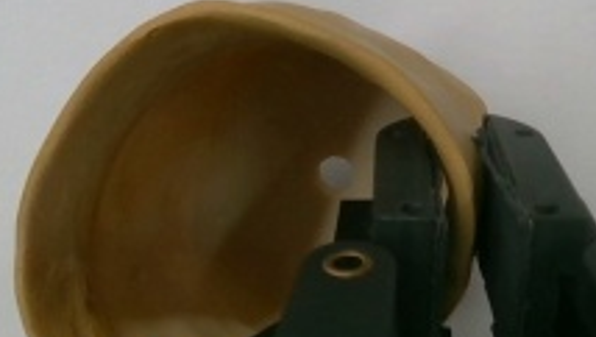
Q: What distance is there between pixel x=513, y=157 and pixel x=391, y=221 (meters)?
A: 0.026 m
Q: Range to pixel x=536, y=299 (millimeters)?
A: 76 mm
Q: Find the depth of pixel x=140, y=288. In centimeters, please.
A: 14.7 cm
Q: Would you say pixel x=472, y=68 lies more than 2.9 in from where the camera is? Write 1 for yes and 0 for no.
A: 1
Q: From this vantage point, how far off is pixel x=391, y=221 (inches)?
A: 3.0 in
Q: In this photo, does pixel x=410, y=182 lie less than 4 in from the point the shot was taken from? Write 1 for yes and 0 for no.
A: 1
